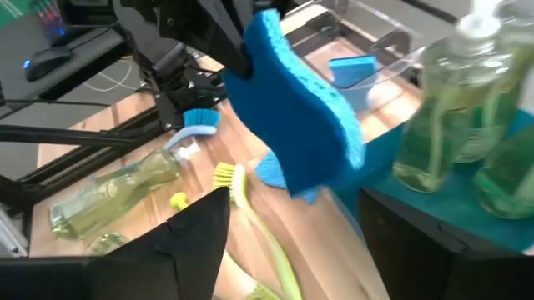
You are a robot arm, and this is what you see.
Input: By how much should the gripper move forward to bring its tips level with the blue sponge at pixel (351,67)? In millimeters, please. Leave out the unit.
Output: 313
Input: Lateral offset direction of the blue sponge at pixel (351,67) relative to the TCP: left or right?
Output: right
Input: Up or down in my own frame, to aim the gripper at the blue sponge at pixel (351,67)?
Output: up
